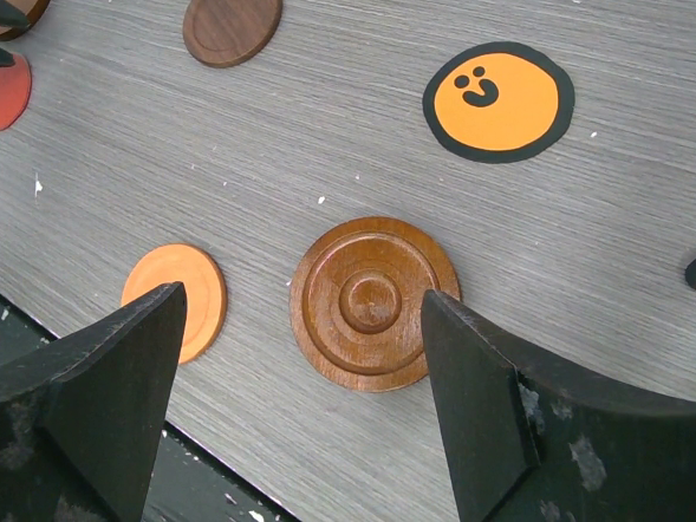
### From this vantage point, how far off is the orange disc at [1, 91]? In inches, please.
Approx. 19.9in.

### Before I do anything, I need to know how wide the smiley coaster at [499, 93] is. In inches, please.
Approx. 3.6in.

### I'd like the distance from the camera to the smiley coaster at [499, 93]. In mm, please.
Approx. 324mm.

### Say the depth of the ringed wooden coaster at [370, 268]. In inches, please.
Approx. 12.8in.

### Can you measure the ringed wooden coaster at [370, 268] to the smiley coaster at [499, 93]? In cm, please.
Approx. 13.8cm.

